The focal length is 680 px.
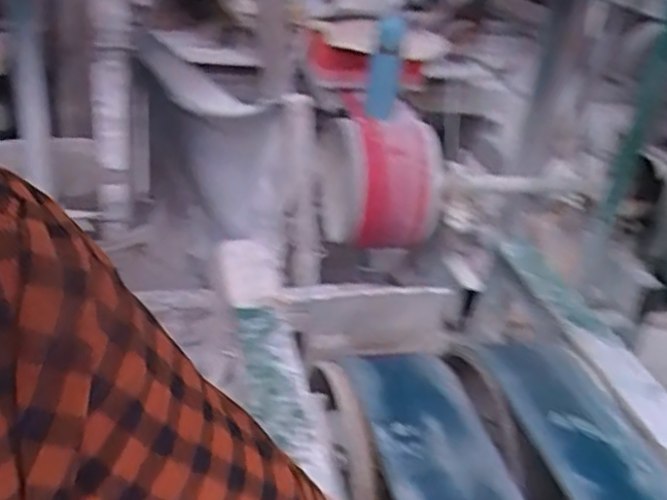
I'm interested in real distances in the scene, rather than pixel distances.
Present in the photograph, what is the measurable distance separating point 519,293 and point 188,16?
1.30m

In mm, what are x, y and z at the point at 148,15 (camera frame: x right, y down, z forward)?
(-480, -609, 1795)

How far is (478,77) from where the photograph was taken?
2015 mm

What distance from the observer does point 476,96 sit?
82.94 inches

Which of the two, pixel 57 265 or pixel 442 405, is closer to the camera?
pixel 57 265

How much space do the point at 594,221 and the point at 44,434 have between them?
1.53 metres

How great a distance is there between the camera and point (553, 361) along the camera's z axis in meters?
0.81

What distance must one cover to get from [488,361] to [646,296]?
92.1 centimetres

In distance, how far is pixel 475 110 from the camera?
2.18m

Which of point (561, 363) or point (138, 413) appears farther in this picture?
point (561, 363)

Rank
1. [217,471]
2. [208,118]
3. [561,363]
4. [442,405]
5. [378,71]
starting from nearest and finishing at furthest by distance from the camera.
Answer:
1. [217,471]
2. [442,405]
3. [561,363]
4. [378,71]
5. [208,118]

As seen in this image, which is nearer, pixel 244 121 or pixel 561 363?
pixel 561 363

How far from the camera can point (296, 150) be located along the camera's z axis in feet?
5.01

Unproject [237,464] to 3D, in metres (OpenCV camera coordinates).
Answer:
(-0.032, 0.072, 0.229)

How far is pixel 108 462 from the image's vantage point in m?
0.20

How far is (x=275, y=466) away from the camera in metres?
0.25

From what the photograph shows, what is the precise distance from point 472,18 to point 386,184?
87.2 cm

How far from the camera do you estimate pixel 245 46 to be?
181.4 centimetres

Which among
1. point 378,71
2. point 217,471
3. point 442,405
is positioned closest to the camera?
point 217,471

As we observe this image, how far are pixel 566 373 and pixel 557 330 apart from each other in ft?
0.40

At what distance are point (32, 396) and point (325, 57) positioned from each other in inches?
52.19

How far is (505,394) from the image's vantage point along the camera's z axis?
0.73m

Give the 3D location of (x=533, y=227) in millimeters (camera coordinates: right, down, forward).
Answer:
(411, -46, 1397)
